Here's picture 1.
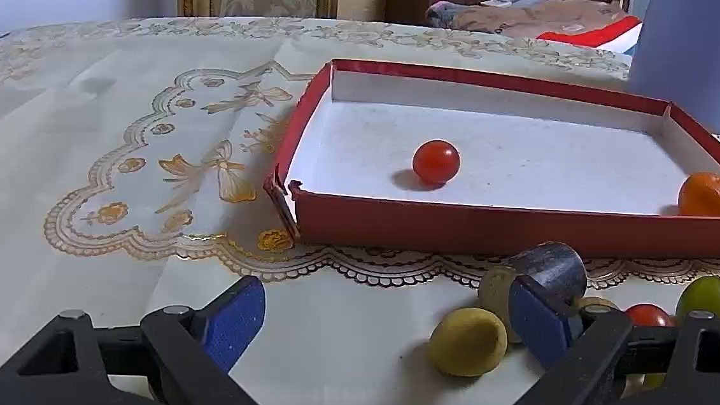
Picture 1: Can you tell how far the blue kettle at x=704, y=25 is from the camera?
41.1 cm
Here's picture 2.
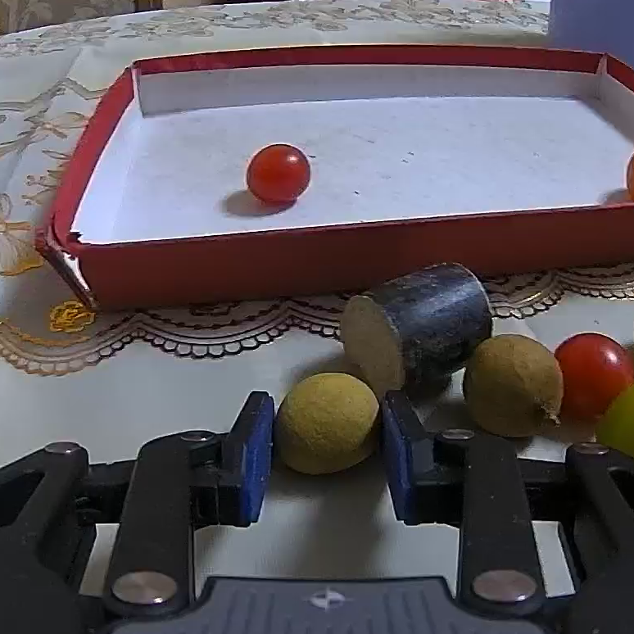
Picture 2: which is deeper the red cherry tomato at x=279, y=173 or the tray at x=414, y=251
The red cherry tomato
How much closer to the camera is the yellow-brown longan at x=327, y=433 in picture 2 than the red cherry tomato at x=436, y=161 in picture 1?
13.4 cm
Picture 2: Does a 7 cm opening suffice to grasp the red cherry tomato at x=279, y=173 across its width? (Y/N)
Y
